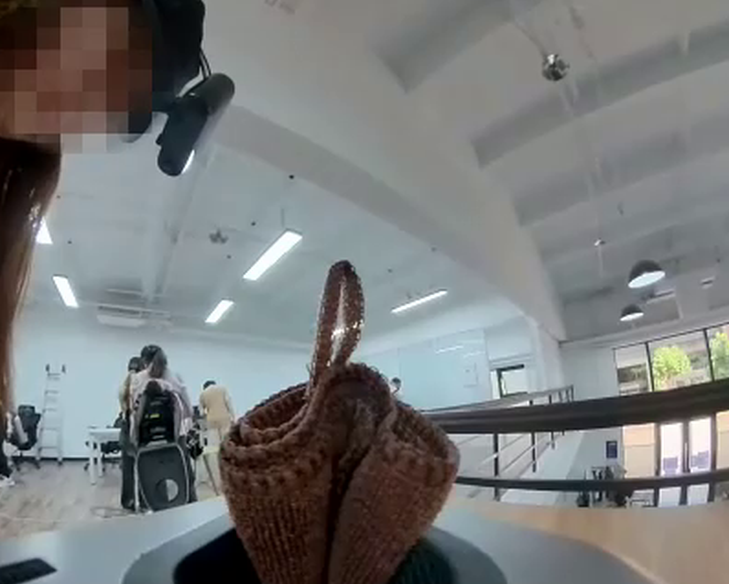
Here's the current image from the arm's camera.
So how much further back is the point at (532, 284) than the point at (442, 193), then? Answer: around 1.85 m
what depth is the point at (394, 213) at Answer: around 1.74 m
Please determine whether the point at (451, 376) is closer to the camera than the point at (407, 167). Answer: no
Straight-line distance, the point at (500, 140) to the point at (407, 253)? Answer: around 2.50 m
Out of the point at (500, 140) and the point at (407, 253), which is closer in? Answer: the point at (500, 140)
